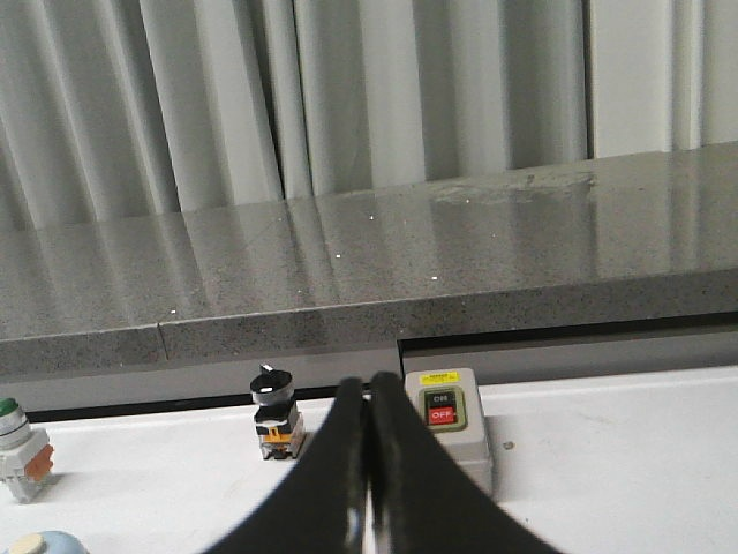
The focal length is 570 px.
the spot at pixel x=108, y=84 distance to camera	1128 mm.
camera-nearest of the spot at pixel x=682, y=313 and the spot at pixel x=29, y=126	The spot at pixel x=682, y=313.
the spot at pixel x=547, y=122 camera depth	1082 mm.
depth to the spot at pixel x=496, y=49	1032 mm.
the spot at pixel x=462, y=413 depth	398 mm.
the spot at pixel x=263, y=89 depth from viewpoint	1099 mm.
